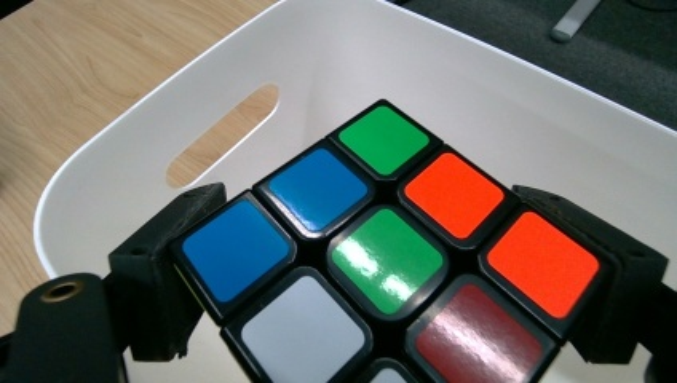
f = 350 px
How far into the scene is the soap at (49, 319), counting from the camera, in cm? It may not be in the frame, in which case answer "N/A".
N/A

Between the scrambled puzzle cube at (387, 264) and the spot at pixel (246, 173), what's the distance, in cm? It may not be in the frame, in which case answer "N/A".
18 centimetres

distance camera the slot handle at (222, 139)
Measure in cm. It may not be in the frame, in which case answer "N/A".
32 centimetres

